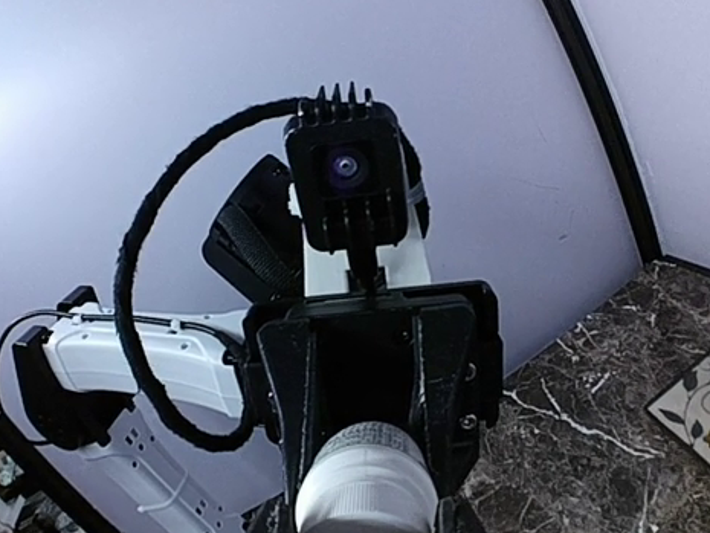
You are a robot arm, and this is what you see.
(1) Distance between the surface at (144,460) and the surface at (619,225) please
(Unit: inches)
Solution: 30.4 in
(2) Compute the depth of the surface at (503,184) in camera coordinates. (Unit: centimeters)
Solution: 72.6 cm
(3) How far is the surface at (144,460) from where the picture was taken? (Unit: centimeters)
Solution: 44.1 cm
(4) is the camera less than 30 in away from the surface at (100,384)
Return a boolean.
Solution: true
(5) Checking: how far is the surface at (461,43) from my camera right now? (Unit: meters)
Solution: 0.662 m
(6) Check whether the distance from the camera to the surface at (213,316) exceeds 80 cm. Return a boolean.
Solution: false
